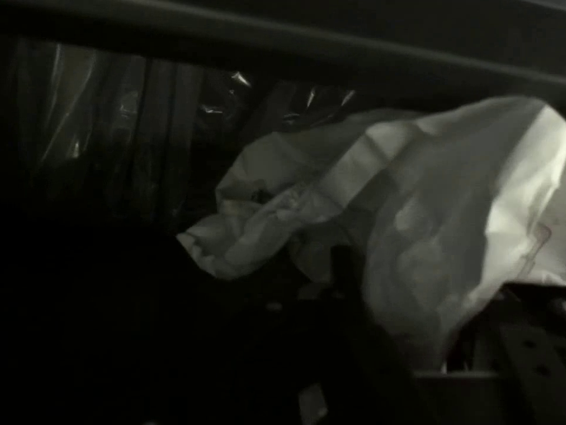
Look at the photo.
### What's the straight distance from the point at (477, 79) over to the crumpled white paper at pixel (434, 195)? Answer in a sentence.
In the real scene, the point at (477, 79) and the crumpled white paper at pixel (434, 195) are separated by 29 mm, point to point.

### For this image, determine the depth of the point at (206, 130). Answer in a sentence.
From the look of it, the point at (206, 130) is 456 mm from the camera.

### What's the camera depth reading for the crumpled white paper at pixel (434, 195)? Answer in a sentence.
The crumpled white paper at pixel (434, 195) has a depth from the camera of 108 mm.

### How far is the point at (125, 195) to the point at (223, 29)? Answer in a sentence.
The point at (223, 29) lies at a distance from the point at (125, 195) of about 376 mm.

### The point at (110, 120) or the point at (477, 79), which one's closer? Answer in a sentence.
Of the two, the point at (477, 79) and the point at (110, 120), the one nearest the camera is the point at (477, 79).

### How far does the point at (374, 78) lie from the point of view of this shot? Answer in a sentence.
The camera sees the point at (374, 78) at a depth of 93 mm.

